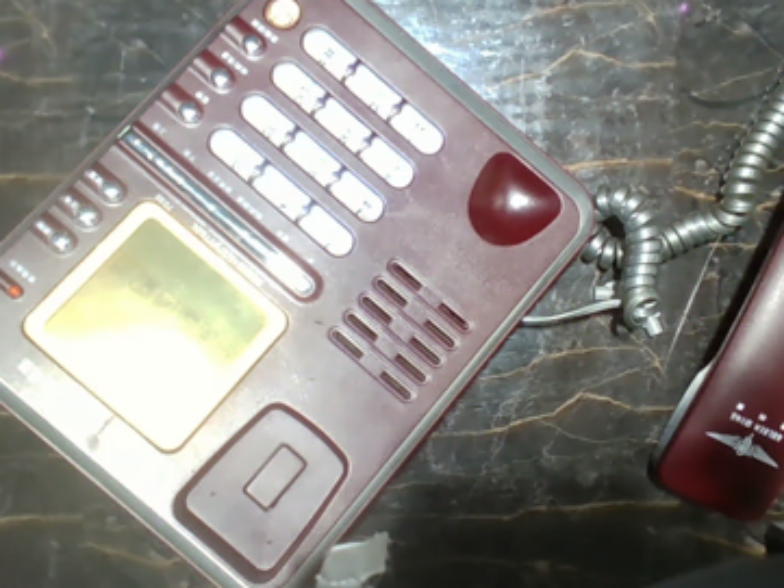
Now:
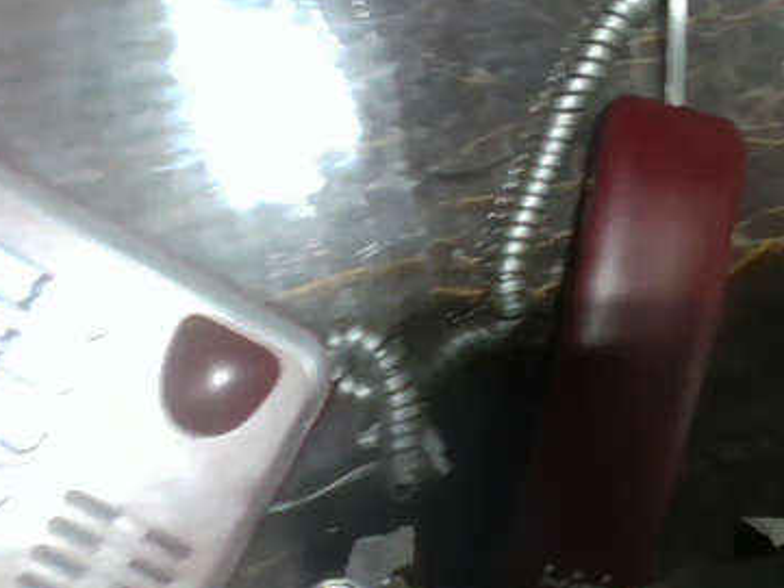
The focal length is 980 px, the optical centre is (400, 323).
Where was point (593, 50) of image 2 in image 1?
out of view
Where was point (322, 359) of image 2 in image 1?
[591, 211]
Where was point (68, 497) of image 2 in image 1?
[390, 263]
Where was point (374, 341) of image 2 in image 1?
[633, 204]
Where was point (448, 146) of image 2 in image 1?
[709, 79]
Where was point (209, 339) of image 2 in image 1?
[512, 173]
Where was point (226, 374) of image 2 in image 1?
[520, 202]
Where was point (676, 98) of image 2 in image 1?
out of view
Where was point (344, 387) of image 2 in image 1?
[594, 244]
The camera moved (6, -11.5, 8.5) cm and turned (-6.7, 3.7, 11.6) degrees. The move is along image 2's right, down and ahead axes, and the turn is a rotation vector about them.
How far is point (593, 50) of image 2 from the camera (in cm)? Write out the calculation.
In image 1: out of view, so can't triangulate
Depth by eye ≈ 31.8 cm
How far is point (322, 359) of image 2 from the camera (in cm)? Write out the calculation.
In image 1: (591, 211)
Lens distortion: small
Without the rotation = (591, 211) rotated by (6.7, -3.7, -11.6) degrees = (492, 65)
Parallax in y = 65 − 359 = -294 px
Pixels from centre = 65 − 323 = -258 px
Depth = (focal length × move down − pixels from centre × move ahead) ÷ parallax = (980 × (-11.5) − (-258) × 8.5) ÷ (-294) = (-11270 − (-2193)) ÷ (-294) = -9077 ÷ (-294) = 30.9 cm
